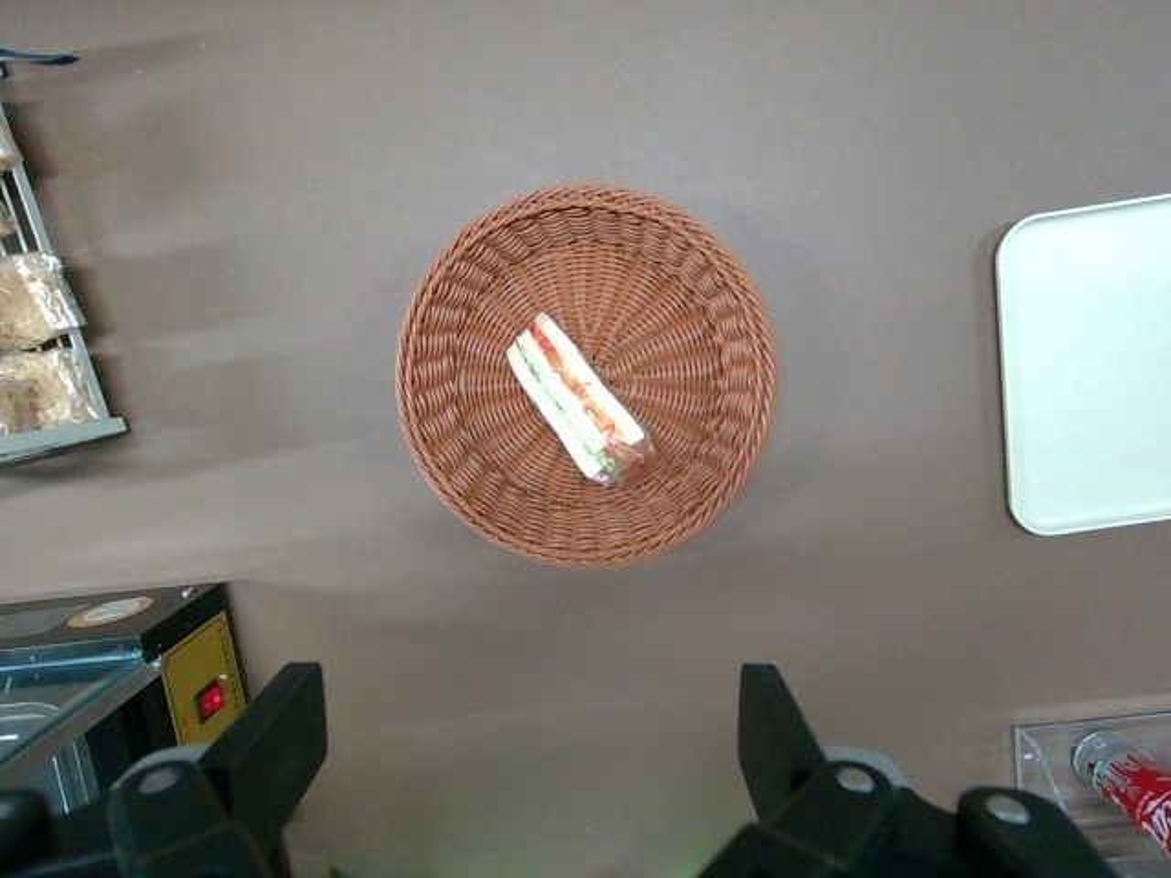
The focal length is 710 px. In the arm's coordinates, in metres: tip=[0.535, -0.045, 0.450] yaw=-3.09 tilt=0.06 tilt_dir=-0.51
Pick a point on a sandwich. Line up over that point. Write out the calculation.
Sandwich: pixel (577, 397)
Spot straight below the gripper: (593, 457)
Error right in the image ~ -0.013 m
Error up in the image ~ 0.040 m
Image right, in the arm's axes = (cos(yaw), sin(yaw)) = (cos(-3.09), sin(-3.09)) = (-0.999, -0.052)
Image up, in the arm's axes = (-sin(yaw), cos(yaw)) = (0.052, -0.999)
Move = error right * image right + error up * image up = -0.013 * (-0.999, -0.052) + 0.040 * (0.052, -0.999) = (0.015, -0.039) m
Target = tip + move = (0.535, -0.045) + (0.015, -0.039) = (0.550, -0.084) m
Length of the move = sqrt(0.015**2 + (-0.039)**2) = 0.042 m
Lined up before moving (within 0.02 m)? 0.042 >= 0.02, so no
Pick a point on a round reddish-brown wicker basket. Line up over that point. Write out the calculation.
Round reddish-brown wicker basket: pixel (460, 441)
Spot straight below the gripper: (593, 457)
Error right in the image ~ -0.115 m
Error up in the image ~ -0.001 m
Image right, in the arm's axes = (cos(yaw), sin(yaw)) = (cos(-3.09), sin(-3.09)) = (-0.999, -0.052)
Image up, in the arm's axes = (-sin(yaw), cos(yaw)) = (0.052, -0.999)
Move = error right * image right + error up * image up = -0.115 * (-0.999, -0.052) + (-0.001) * (0.052, -0.999) = (0.115, 0.007) m
Target = tip + move = (0.535, -0.045) + (0.115, 0.007) = (0.650, -0.038) m
Length of the move = sqrt(0.115**2 + 0.007**2) = 0.115 m
Lined up before moving (within 0.02 m)? 0.115 >= 0.02, so no
